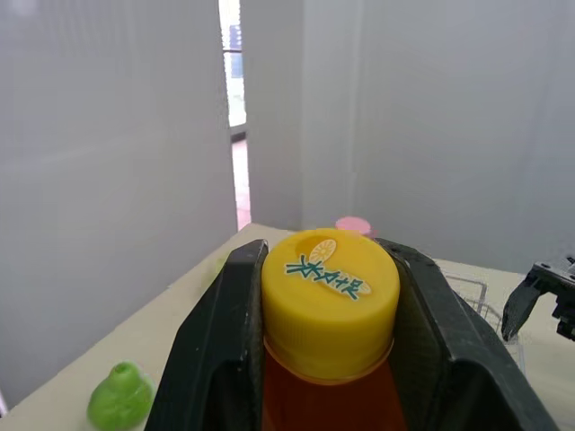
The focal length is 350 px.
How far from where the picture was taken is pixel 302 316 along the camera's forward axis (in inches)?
2.70

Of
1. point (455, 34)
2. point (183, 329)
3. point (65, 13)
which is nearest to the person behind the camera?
point (183, 329)

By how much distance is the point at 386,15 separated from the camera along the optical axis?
864 millimetres

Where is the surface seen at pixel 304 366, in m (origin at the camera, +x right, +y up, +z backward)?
(0.003, -0.032, -0.074)

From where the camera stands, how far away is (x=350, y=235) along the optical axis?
0.287ft

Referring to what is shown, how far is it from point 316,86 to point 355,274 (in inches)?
35.83

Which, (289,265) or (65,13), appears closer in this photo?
(289,265)

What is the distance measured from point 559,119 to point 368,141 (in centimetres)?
44.2

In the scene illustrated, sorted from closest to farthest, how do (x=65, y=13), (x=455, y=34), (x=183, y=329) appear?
(x=183, y=329) < (x=65, y=13) < (x=455, y=34)

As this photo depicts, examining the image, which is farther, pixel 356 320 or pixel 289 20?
pixel 289 20

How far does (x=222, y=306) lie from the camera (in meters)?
0.066

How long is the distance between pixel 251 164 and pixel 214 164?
170 mm

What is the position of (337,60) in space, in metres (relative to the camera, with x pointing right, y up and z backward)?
(0.128, 0.411, -0.931)

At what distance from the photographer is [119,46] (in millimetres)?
648

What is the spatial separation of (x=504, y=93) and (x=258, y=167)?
0.657 meters

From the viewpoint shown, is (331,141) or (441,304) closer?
(441,304)

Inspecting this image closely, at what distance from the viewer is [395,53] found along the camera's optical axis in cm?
88.4

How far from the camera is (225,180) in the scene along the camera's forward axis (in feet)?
3.124

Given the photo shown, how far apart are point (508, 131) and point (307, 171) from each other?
506 millimetres

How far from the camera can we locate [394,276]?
2.99 inches

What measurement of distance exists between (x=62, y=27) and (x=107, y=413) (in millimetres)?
580

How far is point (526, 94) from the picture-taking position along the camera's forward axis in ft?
2.695

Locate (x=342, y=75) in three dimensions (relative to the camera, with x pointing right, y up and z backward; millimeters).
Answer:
(146, 381, -958)
